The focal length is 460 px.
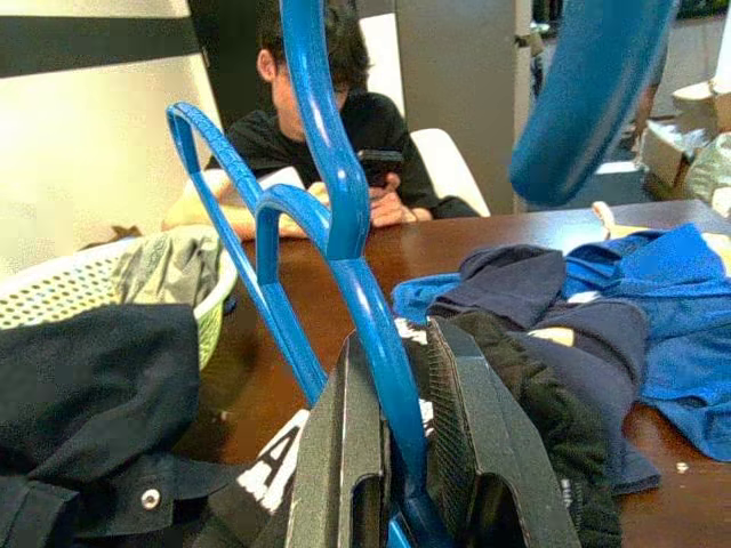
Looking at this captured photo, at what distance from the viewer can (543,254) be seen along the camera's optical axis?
17.95 inches

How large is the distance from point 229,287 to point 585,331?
0.314 metres

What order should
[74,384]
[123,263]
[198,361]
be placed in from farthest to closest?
[123,263] > [198,361] > [74,384]

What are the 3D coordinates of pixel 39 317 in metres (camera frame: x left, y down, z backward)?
(0.376, 0.056, -0.534)

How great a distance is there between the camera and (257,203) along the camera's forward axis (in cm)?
10.4

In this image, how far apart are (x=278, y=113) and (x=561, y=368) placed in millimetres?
751

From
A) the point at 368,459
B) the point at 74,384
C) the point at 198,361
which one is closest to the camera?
the point at 368,459

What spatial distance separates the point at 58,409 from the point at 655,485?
384 mm

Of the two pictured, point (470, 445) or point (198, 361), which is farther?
point (198, 361)

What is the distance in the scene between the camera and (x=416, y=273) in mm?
592

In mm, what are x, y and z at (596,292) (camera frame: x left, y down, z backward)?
(-205, 21, -407)

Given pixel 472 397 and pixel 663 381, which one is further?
pixel 663 381

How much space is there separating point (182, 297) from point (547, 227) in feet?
1.584

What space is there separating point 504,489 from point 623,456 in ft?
0.963

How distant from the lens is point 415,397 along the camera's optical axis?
77 mm

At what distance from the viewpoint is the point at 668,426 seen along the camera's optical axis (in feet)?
1.080

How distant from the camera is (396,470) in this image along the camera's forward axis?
0.080m

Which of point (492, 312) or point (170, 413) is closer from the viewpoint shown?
point (170, 413)

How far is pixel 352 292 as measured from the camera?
0.076m

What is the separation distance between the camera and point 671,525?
0.892ft

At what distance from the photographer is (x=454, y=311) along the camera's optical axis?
0.449 meters

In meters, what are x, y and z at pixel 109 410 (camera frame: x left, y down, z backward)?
(0.169, 0.094, -0.306)

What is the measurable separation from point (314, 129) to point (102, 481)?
31.5 cm
